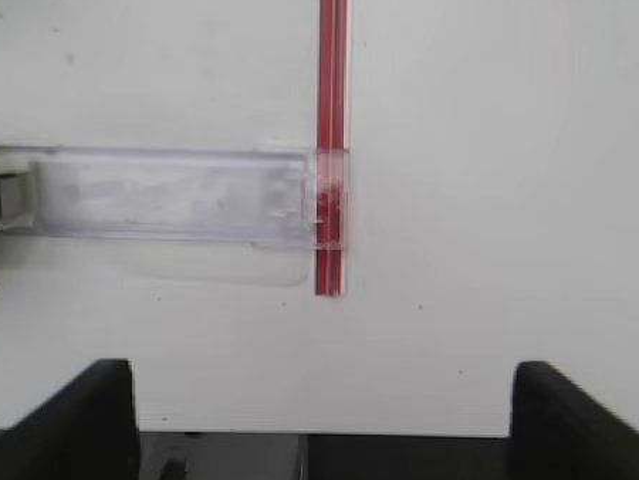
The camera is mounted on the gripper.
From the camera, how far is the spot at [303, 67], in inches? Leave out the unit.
10.1
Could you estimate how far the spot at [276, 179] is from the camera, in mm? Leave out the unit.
264
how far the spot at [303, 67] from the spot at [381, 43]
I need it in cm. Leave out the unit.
3.0
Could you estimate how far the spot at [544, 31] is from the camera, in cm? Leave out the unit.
25.6
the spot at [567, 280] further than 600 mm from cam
no
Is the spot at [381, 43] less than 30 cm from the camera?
yes
